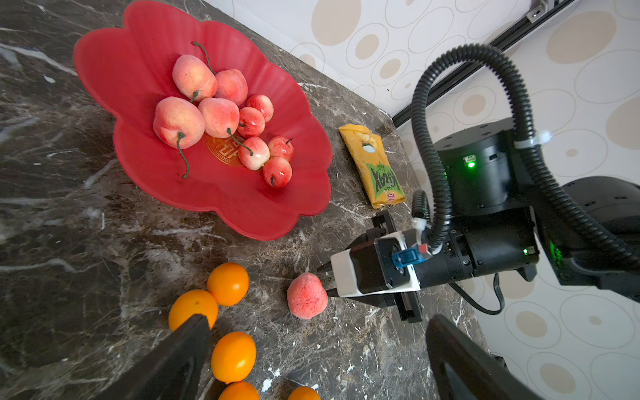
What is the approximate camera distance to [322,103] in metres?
0.478

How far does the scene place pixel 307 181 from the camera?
29.6 cm

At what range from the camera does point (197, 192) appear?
0.692ft

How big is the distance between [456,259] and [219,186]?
243 millimetres

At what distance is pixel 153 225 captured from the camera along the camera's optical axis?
0.190 metres

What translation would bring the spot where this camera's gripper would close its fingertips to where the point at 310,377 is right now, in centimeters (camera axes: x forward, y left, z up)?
(13.6, 0.6, -12.1)

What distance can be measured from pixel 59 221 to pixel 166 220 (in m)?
0.063

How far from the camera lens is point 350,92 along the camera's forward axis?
0.602m

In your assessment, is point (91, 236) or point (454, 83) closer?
point (91, 236)

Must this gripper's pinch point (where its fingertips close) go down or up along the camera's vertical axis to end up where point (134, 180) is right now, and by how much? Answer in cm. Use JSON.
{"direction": "up", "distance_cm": 6.3}

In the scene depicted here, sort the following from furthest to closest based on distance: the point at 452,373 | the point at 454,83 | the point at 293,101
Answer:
the point at 454,83 → the point at 293,101 → the point at 452,373

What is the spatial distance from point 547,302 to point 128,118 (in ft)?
2.815

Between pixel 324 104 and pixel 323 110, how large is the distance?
0.023 meters

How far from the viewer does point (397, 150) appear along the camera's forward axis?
67.5cm

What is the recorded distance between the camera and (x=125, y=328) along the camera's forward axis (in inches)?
6.12

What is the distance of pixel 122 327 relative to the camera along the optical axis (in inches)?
6.09

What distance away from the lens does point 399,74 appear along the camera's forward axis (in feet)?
2.085

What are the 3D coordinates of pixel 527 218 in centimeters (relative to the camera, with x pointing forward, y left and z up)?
(18.7, -17.6, -1.4)

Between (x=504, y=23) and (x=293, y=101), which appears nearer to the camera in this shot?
(x=293, y=101)

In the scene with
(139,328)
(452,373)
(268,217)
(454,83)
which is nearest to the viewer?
(452,373)

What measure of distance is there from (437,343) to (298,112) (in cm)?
30.7

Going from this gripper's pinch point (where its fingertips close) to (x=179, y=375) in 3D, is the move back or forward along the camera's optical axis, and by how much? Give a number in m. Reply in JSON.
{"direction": "back", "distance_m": 0.017}

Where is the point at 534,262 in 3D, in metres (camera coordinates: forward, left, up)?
(0.189, -0.185, -0.050)

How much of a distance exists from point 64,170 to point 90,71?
0.071 meters

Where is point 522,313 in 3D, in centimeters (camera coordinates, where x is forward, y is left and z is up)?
(58.1, -53.3, -27.7)

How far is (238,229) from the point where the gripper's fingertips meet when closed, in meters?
0.114

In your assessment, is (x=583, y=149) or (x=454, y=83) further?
(x=454, y=83)
